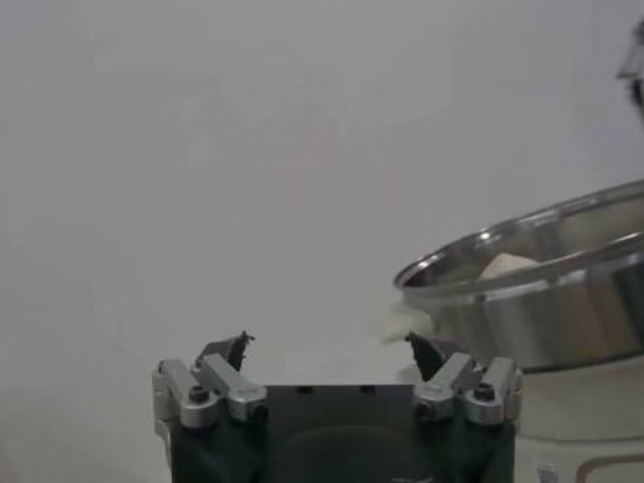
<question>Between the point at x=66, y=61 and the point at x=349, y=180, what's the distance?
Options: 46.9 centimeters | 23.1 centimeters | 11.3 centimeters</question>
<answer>46.9 centimeters</answer>
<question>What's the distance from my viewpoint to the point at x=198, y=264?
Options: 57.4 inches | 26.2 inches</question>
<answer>26.2 inches</answer>
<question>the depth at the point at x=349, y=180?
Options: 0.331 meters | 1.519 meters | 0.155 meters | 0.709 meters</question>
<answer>0.709 meters</answer>
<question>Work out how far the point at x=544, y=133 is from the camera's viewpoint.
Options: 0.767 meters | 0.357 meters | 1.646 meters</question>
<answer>0.767 meters</answer>
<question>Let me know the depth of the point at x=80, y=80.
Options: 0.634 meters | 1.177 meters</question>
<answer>0.634 meters</answer>
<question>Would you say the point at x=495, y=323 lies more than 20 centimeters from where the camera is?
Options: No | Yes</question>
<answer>Yes</answer>
